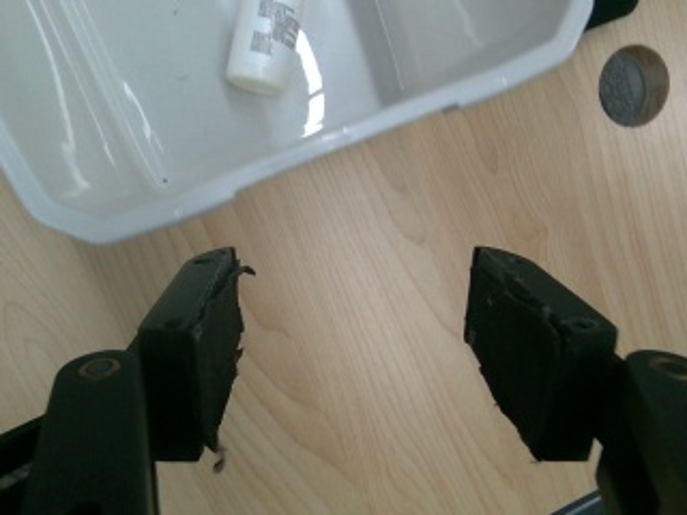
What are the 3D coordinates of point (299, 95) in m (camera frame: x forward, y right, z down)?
(0.250, -0.024, -0.087)

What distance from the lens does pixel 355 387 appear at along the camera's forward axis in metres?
0.282

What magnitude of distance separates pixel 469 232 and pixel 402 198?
4.7 centimetres

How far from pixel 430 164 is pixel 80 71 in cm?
19.3

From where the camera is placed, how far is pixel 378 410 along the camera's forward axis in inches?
11.32

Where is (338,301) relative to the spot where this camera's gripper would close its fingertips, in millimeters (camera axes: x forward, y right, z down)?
(160, -6, 19)

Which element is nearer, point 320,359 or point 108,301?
point 108,301

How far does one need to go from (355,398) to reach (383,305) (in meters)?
0.059

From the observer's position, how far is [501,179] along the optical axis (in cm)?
28.6

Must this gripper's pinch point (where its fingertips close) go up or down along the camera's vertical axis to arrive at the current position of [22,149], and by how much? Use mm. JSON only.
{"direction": "up", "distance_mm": 35}

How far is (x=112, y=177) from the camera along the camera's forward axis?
0.772 feet

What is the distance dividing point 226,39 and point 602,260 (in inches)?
10.39

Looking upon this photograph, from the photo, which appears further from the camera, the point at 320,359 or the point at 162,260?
the point at 320,359

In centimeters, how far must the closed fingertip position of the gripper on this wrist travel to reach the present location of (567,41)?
10.0

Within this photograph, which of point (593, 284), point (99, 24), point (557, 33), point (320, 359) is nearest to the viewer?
point (557, 33)

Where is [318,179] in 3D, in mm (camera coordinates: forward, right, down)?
(261, -14, -44)

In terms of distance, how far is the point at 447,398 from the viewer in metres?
0.297

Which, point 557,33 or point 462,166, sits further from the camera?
point 462,166

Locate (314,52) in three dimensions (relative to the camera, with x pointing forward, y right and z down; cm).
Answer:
(24.9, -1.6, -11.0)

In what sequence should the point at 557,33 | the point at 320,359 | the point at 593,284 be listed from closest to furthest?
1. the point at 557,33
2. the point at 320,359
3. the point at 593,284

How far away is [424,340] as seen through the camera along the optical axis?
288 mm

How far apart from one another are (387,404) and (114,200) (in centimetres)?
19.6

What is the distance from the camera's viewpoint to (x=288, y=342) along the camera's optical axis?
0.269 meters

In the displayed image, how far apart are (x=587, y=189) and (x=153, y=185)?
25.9cm

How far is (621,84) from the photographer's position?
29.6 cm

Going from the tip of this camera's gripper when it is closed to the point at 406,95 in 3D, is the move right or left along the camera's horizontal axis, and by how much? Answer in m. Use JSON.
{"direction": "right", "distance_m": 0.032}

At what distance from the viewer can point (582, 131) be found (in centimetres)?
29.4
